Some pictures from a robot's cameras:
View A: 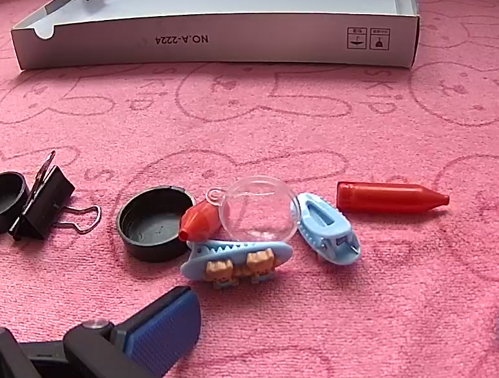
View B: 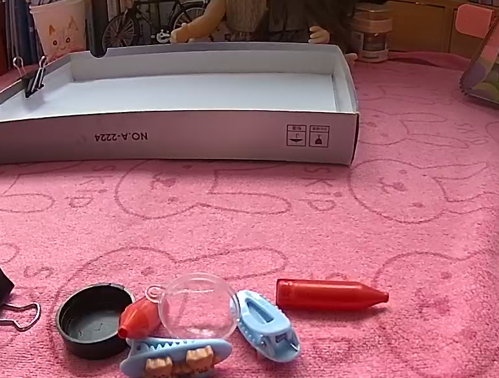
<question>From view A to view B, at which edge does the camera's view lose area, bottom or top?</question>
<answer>bottom</answer>
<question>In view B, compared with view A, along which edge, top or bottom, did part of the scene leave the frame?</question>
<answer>bottom</answer>
